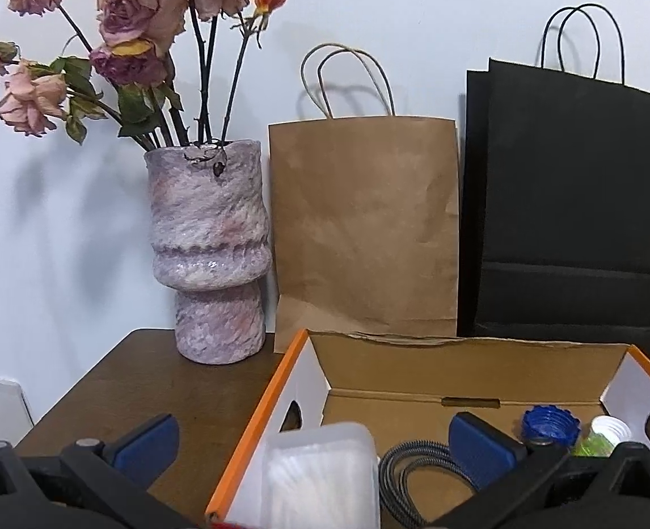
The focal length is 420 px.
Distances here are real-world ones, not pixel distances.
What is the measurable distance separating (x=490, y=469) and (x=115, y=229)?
56.8 centimetres

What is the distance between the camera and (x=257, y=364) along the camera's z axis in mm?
455

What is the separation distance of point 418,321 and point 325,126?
0.755 ft

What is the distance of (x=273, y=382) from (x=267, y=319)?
24.3 cm

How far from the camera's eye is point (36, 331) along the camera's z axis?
61.1cm

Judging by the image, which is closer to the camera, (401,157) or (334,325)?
(401,157)

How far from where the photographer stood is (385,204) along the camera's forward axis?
17.07 inches

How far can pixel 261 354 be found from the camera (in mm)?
478

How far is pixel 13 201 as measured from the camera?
21.56 inches

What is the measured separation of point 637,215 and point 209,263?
0.449 metres

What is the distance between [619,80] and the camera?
41.6 cm

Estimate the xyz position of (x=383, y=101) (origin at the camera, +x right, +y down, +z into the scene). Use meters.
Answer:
(0.068, -0.191, 0.467)

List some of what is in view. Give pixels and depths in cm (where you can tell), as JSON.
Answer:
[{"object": "blue cap", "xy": [545, 421], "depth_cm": 30.5}, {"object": "open orange-edged cardboard box", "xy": [465, 370], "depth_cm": 36.7}, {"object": "coiled braided cable", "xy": [407, 473]}, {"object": "black paper bag", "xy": [573, 205], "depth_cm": 36.7}, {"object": "brown paper bag", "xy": [362, 229], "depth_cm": 44.2}]

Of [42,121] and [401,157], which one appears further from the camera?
[401,157]

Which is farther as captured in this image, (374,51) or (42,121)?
(374,51)

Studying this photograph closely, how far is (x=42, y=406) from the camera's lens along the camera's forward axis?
66.3 centimetres

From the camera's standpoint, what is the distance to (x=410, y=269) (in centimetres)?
43.8

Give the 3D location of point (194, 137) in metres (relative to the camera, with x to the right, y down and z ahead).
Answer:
(-0.159, -0.161, 0.493)
